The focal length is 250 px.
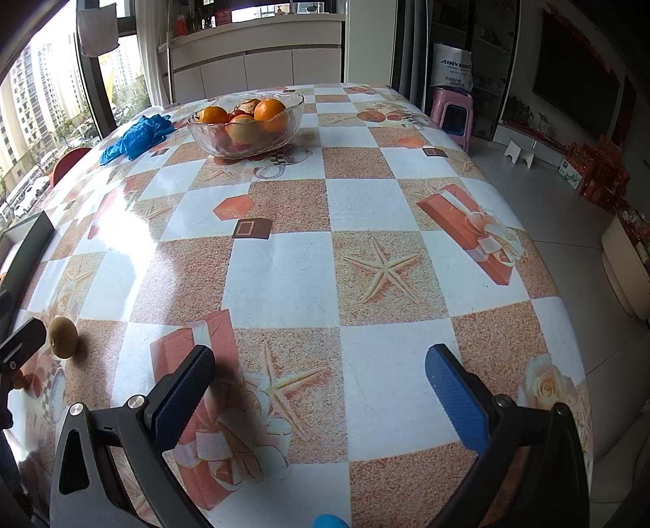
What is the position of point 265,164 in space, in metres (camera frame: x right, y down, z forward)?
(-0.051, -0.108, 0.218)

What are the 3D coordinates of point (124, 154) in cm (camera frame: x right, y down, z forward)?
(-33.4, -21.0, 29.2)

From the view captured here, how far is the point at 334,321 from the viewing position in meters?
0.124

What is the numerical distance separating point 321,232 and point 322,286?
0.136ft

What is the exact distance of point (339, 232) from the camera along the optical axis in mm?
160

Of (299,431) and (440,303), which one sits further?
(440,303)

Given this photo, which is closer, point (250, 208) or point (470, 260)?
point (470, 260)

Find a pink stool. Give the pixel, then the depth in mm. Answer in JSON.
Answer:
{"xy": [453, 114], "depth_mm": 1173}

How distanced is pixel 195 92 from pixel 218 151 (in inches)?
60.41

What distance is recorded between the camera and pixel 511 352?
0.104 meters

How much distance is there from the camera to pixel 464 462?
0.077m

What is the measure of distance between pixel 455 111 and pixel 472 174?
60.07 inches

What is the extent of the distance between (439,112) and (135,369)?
67.85 inches

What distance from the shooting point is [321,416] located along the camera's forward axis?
0.319 ft

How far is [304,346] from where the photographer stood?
0.383ft

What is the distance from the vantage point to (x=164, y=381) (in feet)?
0.241

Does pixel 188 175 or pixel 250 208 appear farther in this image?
pixel 188 175

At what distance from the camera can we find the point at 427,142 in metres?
0.238
